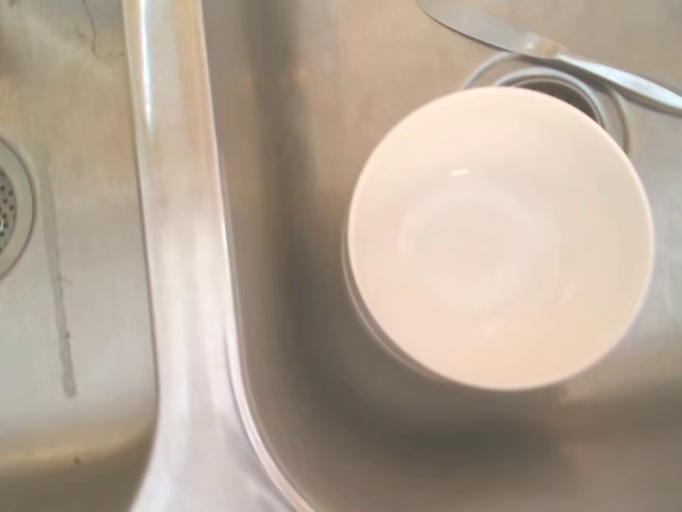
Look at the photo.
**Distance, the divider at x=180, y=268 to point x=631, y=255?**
About 0.222 m

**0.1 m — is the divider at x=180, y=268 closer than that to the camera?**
No

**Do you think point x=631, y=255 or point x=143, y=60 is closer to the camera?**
Point x=143, y=60

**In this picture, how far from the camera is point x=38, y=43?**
About 0.427 m

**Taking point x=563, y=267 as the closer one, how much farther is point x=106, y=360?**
About 0.083 m

